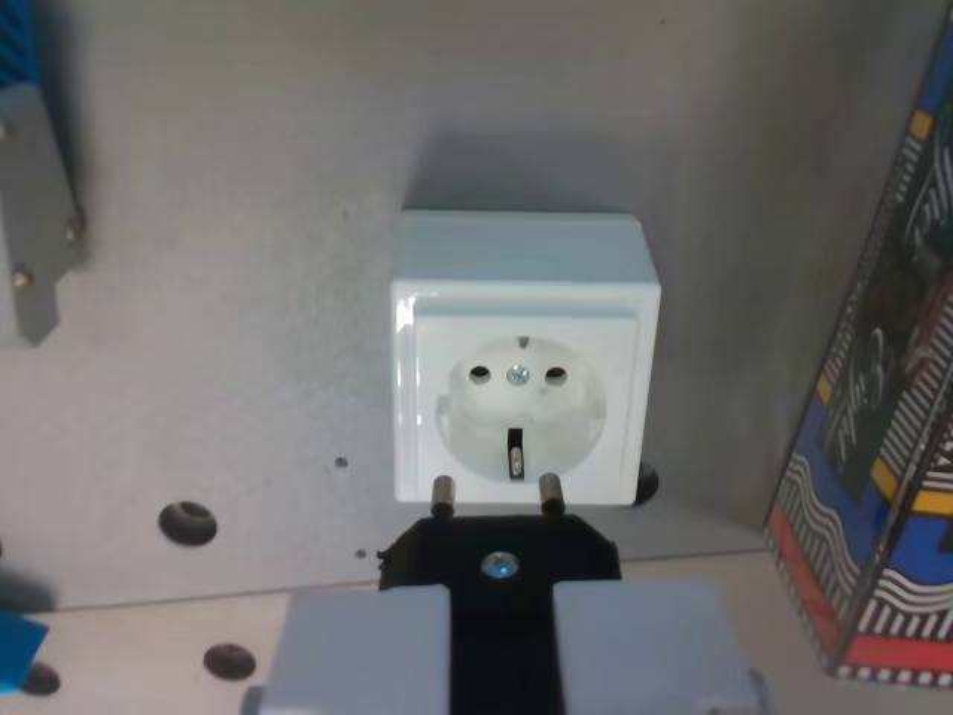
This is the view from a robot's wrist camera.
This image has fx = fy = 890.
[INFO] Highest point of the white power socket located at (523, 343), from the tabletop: 5.0 centimeters.
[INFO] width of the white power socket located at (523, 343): 5.9 centimeters.
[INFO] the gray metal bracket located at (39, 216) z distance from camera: 21.4 centimeters.
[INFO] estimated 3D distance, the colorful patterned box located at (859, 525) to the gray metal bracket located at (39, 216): 21.4 centimeters.
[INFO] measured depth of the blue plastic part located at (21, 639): 28.7 centimeters.
